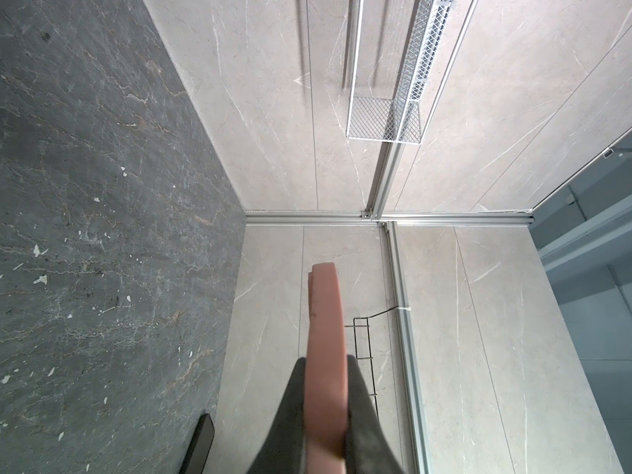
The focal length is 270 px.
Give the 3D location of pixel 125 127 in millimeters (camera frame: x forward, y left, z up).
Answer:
(336, 237, 129)

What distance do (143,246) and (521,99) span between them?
710mm

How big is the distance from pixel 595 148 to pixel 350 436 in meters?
0.90

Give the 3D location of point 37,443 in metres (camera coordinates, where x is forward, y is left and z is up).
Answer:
(0.249, 0.242, -0.167)

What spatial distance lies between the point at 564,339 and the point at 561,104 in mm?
595

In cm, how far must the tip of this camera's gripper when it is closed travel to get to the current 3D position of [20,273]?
28.0

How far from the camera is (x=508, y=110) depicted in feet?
1.71

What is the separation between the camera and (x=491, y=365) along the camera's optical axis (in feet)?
2.31

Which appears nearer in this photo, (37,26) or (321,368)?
(321,368)

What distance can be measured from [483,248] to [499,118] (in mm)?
433

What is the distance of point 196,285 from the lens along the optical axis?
1.735ft

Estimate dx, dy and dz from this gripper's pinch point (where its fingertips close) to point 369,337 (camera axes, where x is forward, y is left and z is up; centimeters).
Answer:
(64.0, -14.6, -21.0)

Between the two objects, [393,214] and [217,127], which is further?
[393,214]

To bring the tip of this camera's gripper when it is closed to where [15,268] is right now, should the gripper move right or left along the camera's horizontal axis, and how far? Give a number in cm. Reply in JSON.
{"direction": "left", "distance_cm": 24.5}

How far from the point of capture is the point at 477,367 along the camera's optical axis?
0.70m

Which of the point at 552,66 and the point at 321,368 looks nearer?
the point at 321,368

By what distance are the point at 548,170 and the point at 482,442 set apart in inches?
26.37

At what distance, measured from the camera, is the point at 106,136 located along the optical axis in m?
0.31

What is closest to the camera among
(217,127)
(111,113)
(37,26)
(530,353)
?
(37,26)

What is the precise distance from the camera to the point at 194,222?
1.688 ft

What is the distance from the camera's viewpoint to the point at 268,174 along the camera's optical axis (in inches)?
28.40

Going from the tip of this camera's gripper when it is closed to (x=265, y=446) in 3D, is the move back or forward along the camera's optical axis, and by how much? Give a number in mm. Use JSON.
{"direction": "back", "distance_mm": 32}

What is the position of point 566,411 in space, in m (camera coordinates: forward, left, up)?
(0.654, -0.627, -0.406)

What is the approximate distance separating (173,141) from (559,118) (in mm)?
770

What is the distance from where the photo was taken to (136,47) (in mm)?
349

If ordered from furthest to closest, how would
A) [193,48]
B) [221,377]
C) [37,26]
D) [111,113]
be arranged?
[221,377], [193,48], [111,113], [37,26]

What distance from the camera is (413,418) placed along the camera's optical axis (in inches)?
25.24
